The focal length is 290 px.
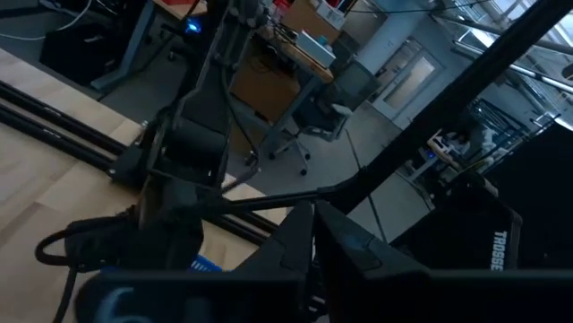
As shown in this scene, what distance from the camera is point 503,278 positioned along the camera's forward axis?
0.035 metres

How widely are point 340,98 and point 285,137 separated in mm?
733

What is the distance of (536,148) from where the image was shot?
2.127 m

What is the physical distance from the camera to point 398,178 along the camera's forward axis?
5.029 m

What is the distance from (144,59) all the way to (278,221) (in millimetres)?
2535

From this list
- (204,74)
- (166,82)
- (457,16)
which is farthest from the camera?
(457,16)

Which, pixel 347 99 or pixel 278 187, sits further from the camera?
pixel 347 99

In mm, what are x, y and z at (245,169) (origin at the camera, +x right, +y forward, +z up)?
(-350, 2377, -42)

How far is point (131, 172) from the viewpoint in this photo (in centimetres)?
55.5

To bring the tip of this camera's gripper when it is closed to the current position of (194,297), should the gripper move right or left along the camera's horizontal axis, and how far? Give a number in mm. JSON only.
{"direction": "left", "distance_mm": 21}

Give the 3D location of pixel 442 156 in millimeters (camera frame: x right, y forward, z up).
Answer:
(2593, 4849, 125)

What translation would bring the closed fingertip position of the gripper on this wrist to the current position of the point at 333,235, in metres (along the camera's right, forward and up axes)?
(0.002, -0.032, 0.000)

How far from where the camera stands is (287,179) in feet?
8.715

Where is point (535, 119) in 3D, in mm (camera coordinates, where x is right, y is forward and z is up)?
(3776, 4374, 674)

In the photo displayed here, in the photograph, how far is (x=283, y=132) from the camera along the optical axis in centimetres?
285.2

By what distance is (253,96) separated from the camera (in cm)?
226.5

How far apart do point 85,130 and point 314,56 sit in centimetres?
186.8

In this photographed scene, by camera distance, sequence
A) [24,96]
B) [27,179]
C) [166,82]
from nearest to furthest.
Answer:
1. [27,179]
2. [24,96]
3. [166,82]

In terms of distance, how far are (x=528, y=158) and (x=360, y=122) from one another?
3177mm

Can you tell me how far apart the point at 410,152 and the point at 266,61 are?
1.833 meters

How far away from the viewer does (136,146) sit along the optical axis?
0.612 metres

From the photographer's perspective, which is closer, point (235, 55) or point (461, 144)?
point (235, 55)

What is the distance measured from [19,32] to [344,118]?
2.553m

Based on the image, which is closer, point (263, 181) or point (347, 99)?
point (263, 181)

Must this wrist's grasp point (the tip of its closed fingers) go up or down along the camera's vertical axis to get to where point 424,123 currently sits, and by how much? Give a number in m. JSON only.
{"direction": "up", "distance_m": 0.088}

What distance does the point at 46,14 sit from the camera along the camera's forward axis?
2236 millimetres

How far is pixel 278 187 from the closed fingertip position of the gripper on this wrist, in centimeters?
237.1
